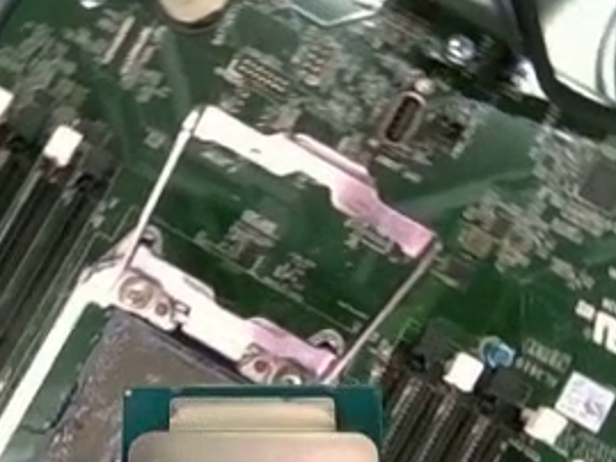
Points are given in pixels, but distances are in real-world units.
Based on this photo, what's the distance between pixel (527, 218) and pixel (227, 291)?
The actual distance between pixel (527, 218) and pixel (227, 291) is close to 0.083m.
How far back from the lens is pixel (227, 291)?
Pixel (227, 291) lies at roughly 0.243m from the camera.
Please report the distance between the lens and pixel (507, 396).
Along the camera's viewing axis, pixel (507, 396) is 0.232m out.
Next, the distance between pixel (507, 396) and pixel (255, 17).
distance from pixel (507, 396) to pixel (255, 17) is roughly 0.117m
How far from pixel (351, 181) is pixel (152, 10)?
distance from pixel (152, 10) to pixel (351, 181) is roughly 0.071m
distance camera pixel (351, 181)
In camera coordinates, pixel (351, 181) has a depth of 0.247m.
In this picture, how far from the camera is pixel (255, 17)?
The range from the camera to pixel (255, 17) is 0.245m.
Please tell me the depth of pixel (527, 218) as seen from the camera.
In this image, the depth of pixel (527, 218) is roughly 0.252m.
